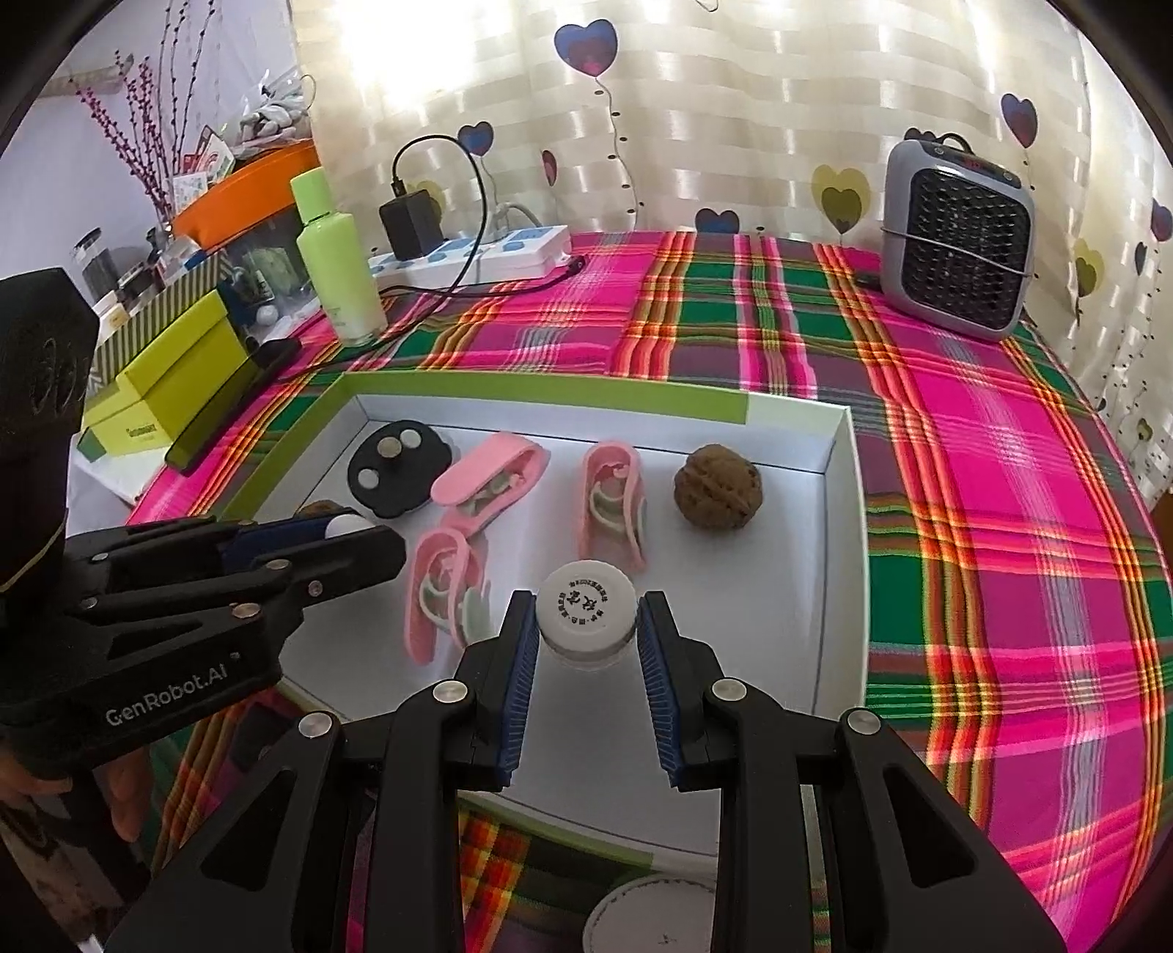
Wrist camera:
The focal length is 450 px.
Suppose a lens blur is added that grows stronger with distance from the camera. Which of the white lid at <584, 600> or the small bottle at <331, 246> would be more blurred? The small bottle
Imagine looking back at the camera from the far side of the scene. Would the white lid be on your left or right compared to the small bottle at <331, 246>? Left
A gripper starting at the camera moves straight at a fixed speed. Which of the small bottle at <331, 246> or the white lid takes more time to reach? The small bottle
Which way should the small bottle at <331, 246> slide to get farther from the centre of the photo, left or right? Left
